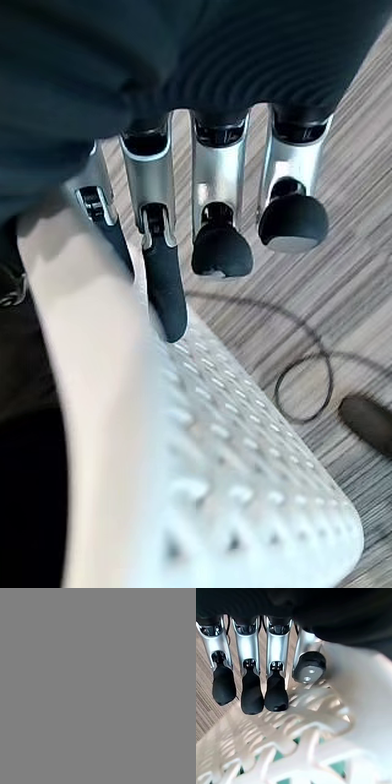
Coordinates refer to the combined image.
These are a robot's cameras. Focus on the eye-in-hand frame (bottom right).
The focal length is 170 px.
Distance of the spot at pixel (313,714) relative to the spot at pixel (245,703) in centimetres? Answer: ~6 cm
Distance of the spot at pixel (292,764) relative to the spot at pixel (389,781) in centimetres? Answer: ~6 cm
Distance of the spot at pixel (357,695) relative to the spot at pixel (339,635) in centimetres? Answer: ~5 cm
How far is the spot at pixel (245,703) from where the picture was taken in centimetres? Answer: ~11 cm
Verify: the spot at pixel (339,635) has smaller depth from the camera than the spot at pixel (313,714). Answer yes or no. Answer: yes
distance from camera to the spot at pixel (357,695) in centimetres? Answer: ~13 cm
